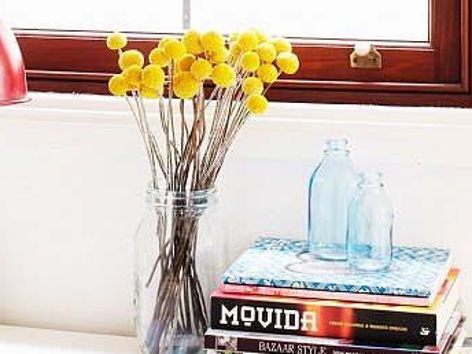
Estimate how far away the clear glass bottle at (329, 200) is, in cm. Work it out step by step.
Opposite edges: (338, 140), (321, 258)
Actual size ~ 16.7 cm
Apparent size = sqrt((338 - 321)**2 + (258 - 140)**2) = 119 px
Focal length ~ 1610 px
Depth = focal length * actual size / apparent size = 1610 * 16.7 / 119 = 225.9 cm
